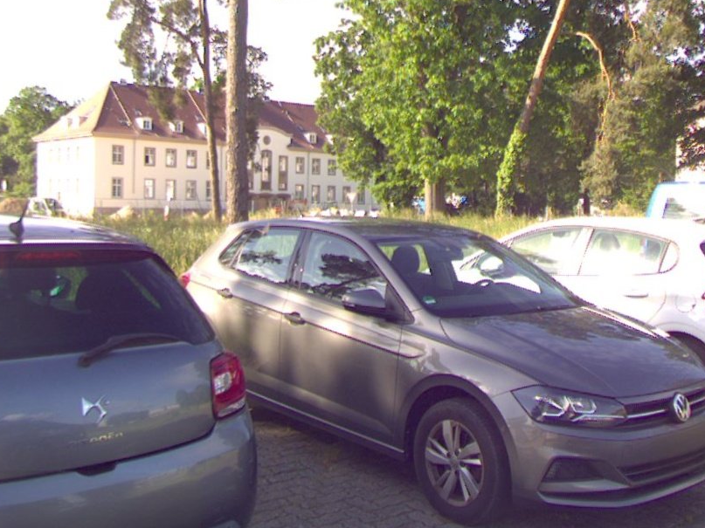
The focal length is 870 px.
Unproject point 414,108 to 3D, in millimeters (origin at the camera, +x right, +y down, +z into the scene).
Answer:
(3080, -7369, 42417)

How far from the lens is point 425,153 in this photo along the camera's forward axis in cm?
4291

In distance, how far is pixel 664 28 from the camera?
3877 centimetres

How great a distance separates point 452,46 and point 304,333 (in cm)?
3792

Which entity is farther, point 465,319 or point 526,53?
point 526,53

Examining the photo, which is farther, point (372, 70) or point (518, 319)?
point (372, 70)

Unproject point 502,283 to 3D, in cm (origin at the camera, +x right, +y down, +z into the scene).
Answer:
(92, 11, 529)

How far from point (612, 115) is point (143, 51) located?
29.0 m

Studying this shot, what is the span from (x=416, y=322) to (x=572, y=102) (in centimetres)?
3713

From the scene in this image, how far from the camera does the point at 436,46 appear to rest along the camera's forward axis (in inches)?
1775

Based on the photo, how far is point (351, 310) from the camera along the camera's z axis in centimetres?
504

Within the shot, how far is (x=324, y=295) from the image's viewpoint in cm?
531

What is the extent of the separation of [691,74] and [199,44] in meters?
29.4

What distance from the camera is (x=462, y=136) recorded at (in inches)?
1687

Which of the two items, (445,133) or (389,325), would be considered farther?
(445,133)

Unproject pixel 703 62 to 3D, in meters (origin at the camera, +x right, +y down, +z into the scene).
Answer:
(19.78, -10.93, 48.29)

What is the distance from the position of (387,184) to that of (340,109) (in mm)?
6787

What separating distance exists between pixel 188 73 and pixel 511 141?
2289 centimetres

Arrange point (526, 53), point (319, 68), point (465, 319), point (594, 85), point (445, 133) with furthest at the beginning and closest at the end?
point (319, 68) > point (526, 53) > point (445, 133) > point (594, 85) > point (465, 319)

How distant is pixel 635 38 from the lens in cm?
3934

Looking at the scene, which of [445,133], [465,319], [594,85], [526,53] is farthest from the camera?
[526,53]

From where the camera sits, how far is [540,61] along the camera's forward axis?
1558 inches

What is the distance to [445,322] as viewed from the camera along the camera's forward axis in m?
4.57
